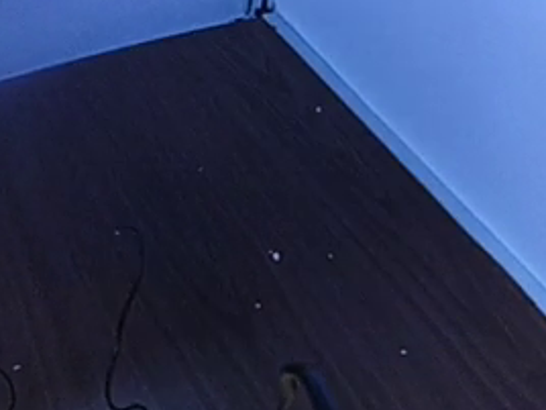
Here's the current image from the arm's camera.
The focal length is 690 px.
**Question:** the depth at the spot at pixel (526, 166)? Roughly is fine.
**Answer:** Around 58 cm.

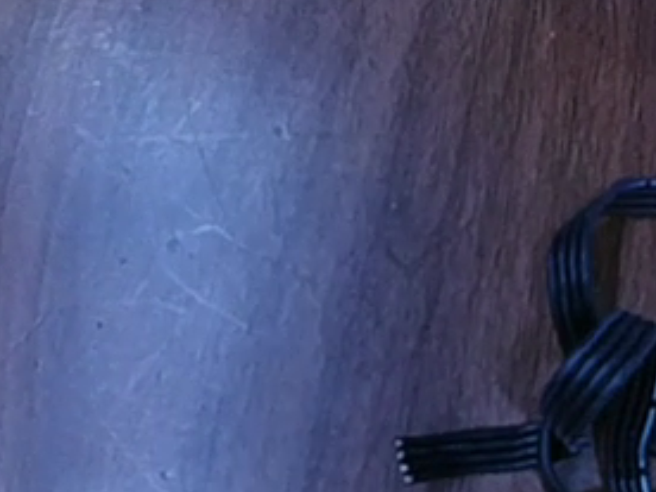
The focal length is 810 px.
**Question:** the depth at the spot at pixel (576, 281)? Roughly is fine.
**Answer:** Around 13 cm.

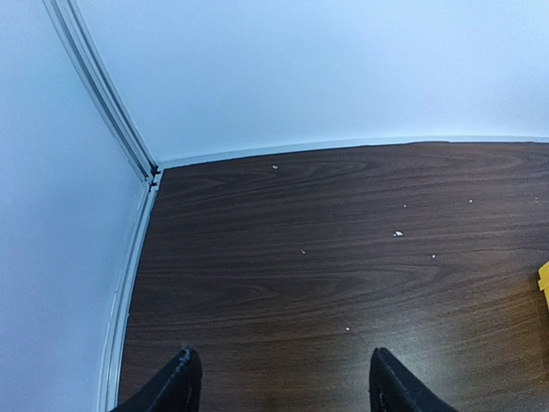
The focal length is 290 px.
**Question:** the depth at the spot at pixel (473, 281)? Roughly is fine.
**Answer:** Around 30 cm.

